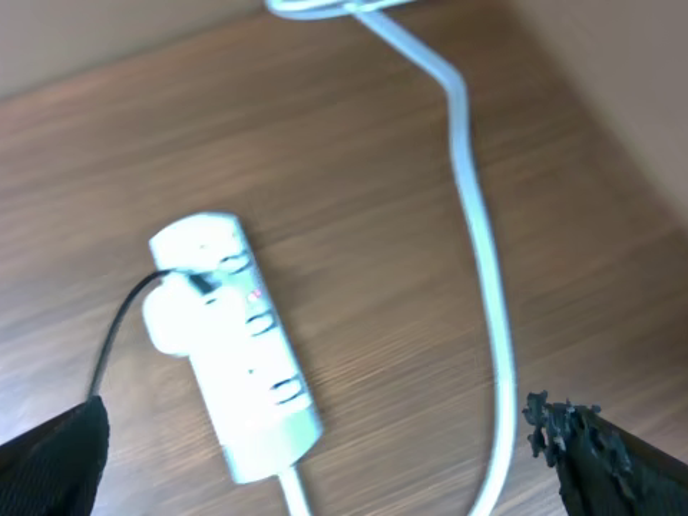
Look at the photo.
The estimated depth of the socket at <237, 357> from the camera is 34.2cm.
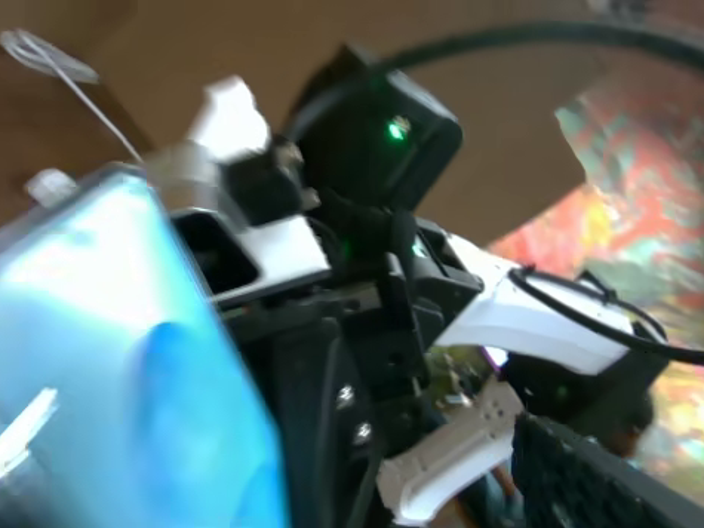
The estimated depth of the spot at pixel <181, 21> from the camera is 84.0cm.
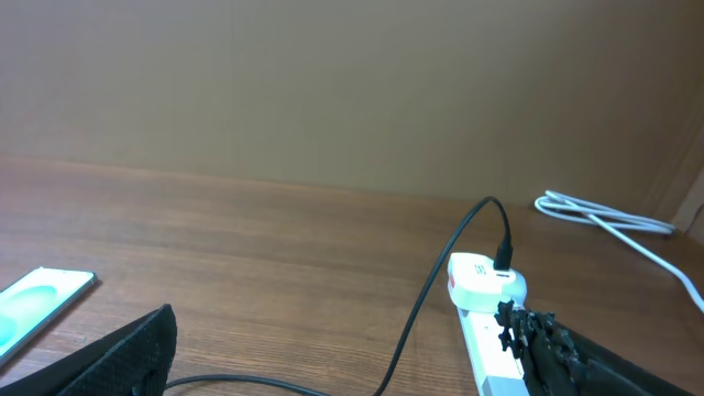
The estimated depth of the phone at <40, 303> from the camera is 32.5cm.
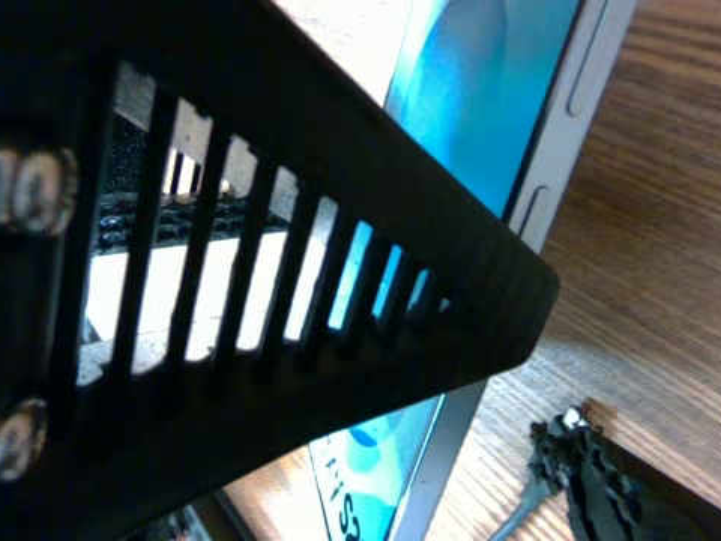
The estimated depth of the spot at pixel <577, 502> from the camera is 8.7cm.
